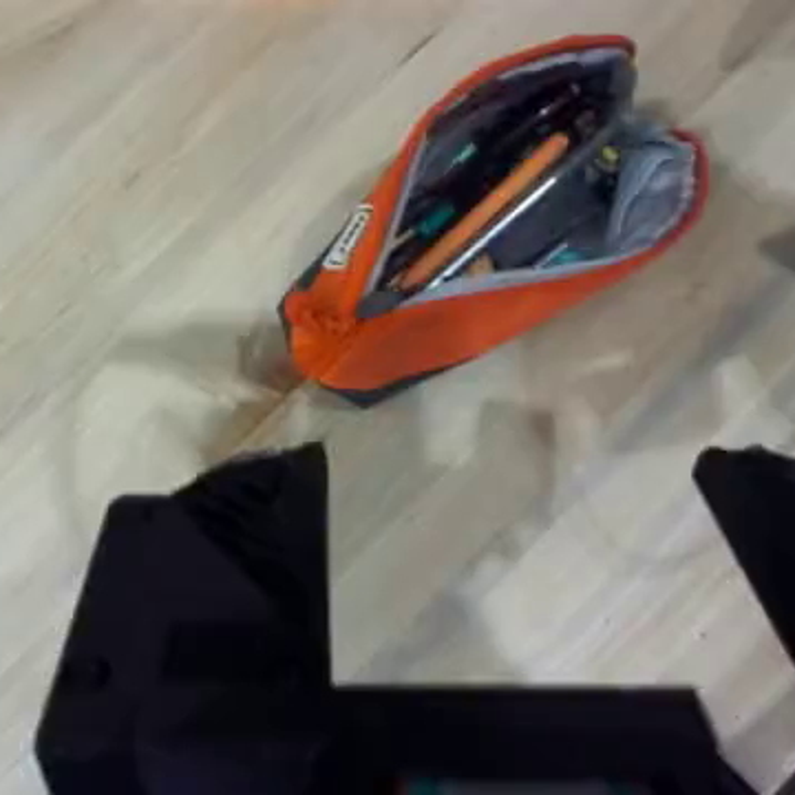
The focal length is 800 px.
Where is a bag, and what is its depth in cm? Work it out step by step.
Pixel: (537, 195)
Opposite edges: (283, 320), (648, 121)
Apparent size = sqrt((648 - 283)^2 + (320 - 121)^2) = 416 px
True size: about 22.3 cm
Depth = focal length * true size / apparent size = 800 * 22.3 / 416 = 42.9 cm
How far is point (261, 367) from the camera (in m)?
0.445
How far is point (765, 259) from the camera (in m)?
0.465
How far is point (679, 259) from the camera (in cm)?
46.2
